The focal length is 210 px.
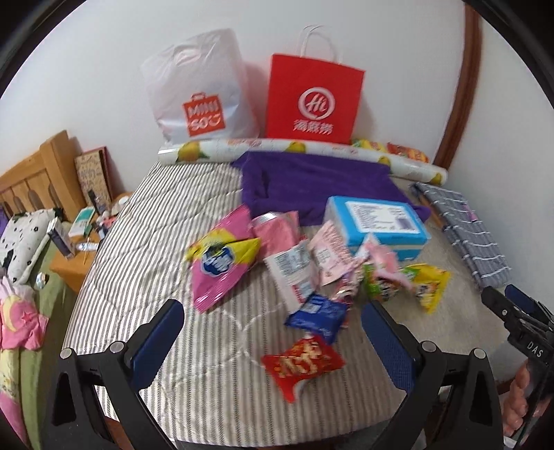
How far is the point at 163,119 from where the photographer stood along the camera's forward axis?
402mm

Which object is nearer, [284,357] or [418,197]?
[284,357]

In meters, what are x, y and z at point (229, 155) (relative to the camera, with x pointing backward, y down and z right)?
(-0.451, -0.191, -0.098)

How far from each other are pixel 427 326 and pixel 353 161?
407 mm

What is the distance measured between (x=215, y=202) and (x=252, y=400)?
31.3cm

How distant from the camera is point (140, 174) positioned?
0.633 metres

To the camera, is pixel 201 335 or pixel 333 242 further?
pixel 333 242

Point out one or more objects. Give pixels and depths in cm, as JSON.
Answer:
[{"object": "red paper bag", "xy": [312, 99], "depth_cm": 41.7}, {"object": "blue box", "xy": [377, 222], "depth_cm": 27.2}, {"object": "printed roll", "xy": [207, 151], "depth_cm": 43.6}, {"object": "striped table", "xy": [145, 263], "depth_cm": 26.1}, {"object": "blue packet", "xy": [317, 316], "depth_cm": 20.9}, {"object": "purple cloth", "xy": [312, 183], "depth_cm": 43.0}]

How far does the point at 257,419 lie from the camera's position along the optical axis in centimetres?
14.8

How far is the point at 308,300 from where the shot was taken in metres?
0.234

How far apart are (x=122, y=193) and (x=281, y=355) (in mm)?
823

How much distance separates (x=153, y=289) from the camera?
0.768 feet

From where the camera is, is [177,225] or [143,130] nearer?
[177,225]

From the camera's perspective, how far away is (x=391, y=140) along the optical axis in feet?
1.977

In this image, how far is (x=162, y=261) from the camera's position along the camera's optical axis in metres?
0.267

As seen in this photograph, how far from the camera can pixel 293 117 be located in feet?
1.493

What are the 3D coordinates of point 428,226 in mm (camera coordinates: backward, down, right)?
(-384, -31, 350)

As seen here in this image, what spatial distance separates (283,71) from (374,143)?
14.45 inches
